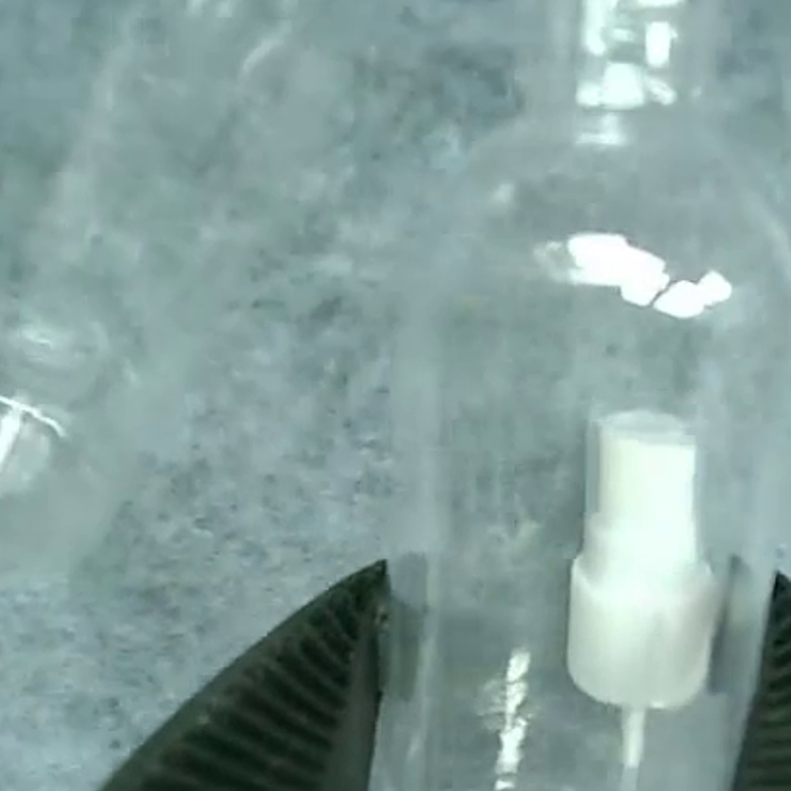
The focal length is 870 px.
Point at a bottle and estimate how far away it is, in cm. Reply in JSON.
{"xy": [602, 283], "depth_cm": 11.1}
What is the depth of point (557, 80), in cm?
11.0
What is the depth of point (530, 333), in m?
0.11
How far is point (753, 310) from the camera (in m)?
0.12
